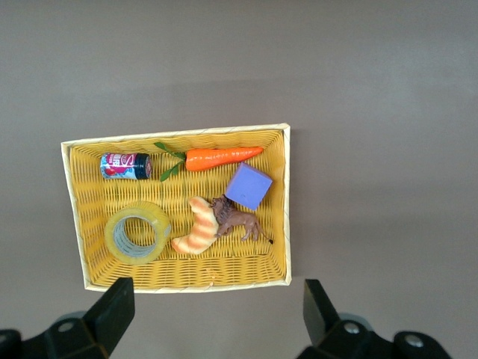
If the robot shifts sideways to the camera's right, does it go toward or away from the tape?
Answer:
away from
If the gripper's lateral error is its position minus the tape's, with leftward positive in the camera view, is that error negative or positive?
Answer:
negative
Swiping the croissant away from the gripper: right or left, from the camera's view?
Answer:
left
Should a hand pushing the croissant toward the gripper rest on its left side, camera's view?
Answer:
yes
